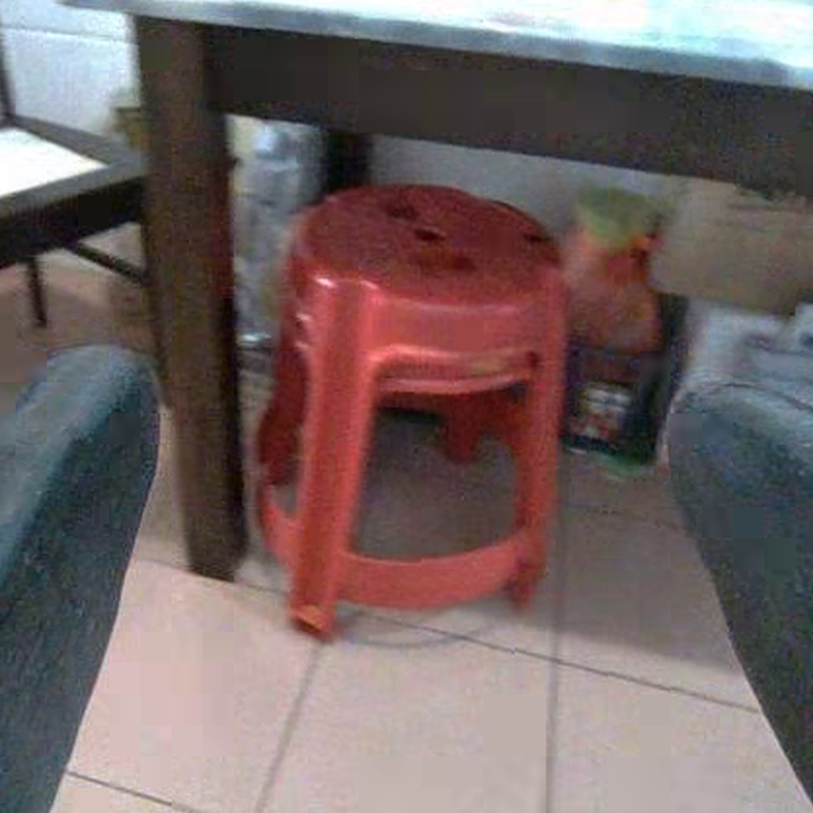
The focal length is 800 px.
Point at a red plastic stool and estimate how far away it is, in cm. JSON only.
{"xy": [425, 303], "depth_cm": 74.4}
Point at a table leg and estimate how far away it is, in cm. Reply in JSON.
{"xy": [188, 147], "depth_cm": 68.5}
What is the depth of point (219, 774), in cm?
81.6
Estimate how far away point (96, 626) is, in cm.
8.0
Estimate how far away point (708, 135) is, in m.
0.574
